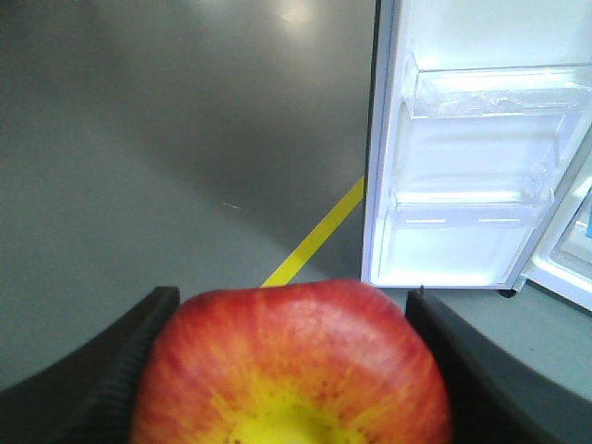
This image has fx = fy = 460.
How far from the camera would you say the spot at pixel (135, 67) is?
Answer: About 7.0 feet.
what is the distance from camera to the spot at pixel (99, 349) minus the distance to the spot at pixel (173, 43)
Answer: About -7.0 feet.
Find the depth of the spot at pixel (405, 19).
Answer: About 2.0 feet.
